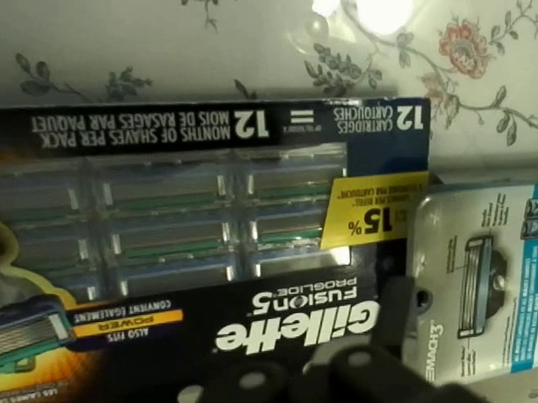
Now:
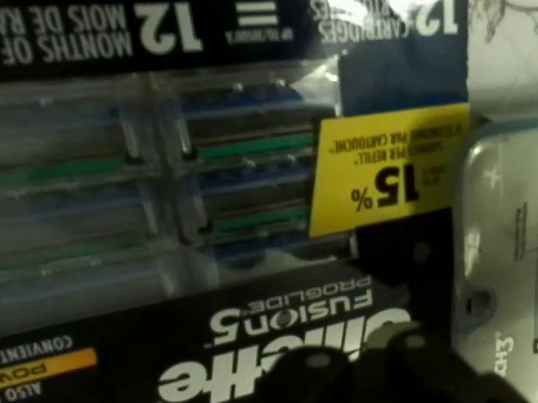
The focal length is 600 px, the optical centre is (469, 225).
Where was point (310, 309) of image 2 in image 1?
[315, 296]
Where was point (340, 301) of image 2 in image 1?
[335, 293]
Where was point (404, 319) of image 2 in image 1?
[375, 308]
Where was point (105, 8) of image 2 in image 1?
[218, 113]
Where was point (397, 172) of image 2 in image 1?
[379, 212]
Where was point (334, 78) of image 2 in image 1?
[344, 153]
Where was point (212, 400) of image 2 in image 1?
[248, 351]
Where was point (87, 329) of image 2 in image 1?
[180, 298]
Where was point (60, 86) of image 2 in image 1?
[188, 154]
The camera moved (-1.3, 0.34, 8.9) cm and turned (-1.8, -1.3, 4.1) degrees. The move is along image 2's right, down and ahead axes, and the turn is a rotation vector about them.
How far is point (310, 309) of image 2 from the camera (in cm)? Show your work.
Match in image 1: (315, 296)
Lens distortion: small
Without the rotation = (315, 296) rotated by (1.8, 1.3, -4.1) degrees = (335, 287)
Parallax in x = 335 − 310 = 25 px
Pixels from centre = 335 − 469 = -134 px
Depth = (focal length × move right − pixels from centre × move ahead) ÷ parallax = (600 × (-1.3) − (-134) × 8.9) ÷ 25 = (-780 − (-1192.6)) ÷ 25 = 412.6 ÷ 25 = 16.5 cm
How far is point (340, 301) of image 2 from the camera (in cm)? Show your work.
Match in image 1: (335, 293)
Lens distortion: small
Without the rotation = (335, 293) rotated by (1.8, 1.3, -4.1) degrees = (354, 283)
Parallax in y = 283 − 301 = -18 px
Pixels from centre = 283 − 225 = 58 px
Depth = (focal length × move down − pixels from centre × move ahead) ÷ parallax = (600 × 0.34 − 58 × 8.9) ÷ (-18) = (204 − 516.2) ÷ (-18) = -312.2 ÷ (-18) = 17.3 cm
